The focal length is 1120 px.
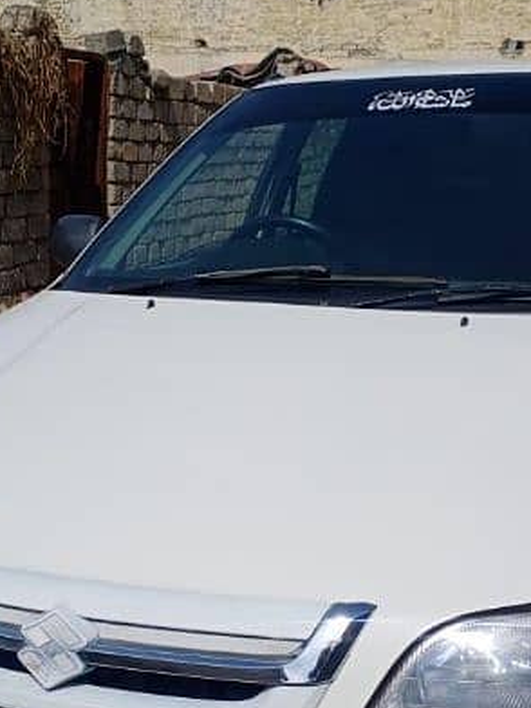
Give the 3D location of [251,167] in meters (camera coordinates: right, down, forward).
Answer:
(-0.04, -0.56, 3.37)

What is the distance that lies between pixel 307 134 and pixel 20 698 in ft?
6.65

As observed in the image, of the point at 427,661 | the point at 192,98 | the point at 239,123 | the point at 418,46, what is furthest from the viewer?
the point at 418,46

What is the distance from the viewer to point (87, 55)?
8.69 metres

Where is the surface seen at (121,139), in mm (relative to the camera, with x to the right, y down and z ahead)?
(-1145, -1707, 9084)

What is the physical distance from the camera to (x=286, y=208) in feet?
10.3

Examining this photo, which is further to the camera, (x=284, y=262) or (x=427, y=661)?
(x=284, y=262)

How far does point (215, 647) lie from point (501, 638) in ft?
1.26

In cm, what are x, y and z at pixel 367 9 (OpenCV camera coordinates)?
(222, -744, 2459)

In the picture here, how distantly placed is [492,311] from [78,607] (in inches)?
44.6

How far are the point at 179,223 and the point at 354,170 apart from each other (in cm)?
51

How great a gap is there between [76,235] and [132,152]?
245 inches

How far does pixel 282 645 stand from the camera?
1.48 metres

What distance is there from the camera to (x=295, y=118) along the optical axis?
318 centimetres

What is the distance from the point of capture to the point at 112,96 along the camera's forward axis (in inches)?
351

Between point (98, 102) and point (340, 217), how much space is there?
643 cm

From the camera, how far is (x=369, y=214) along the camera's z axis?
2758 millimetres

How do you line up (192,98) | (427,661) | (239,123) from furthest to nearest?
1. (192,98)
2. (239,123)
3. (427,661)

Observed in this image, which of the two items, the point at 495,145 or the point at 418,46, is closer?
the point at 495,145

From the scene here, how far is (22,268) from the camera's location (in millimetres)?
8449

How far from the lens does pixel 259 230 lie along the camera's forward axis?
2920 mm

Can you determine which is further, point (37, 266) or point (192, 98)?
point (192, 98)

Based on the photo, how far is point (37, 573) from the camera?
5.31ft
